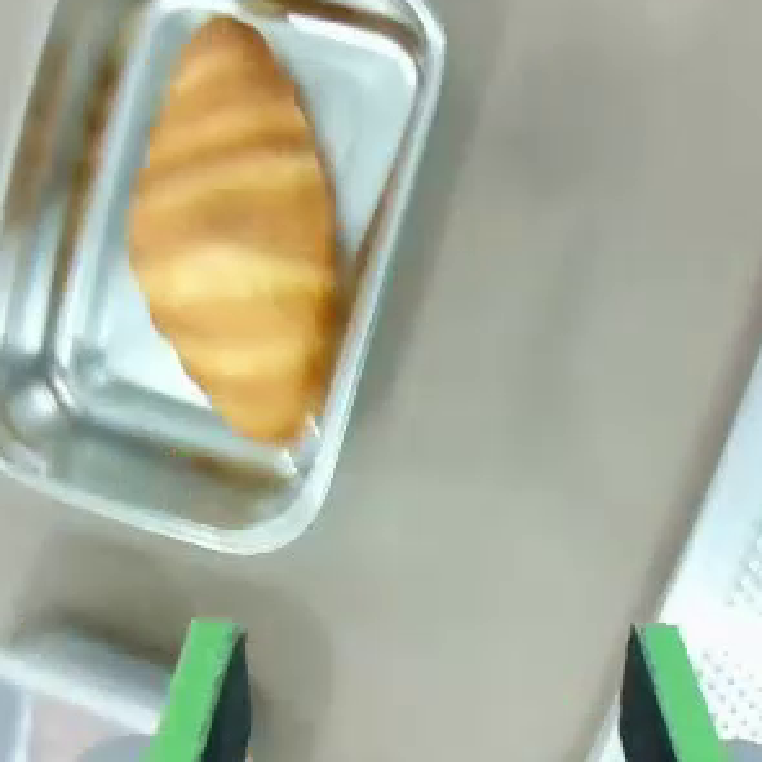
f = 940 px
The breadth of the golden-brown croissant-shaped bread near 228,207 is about 66 millimetres.
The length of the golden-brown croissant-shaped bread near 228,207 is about 138 millimetres.
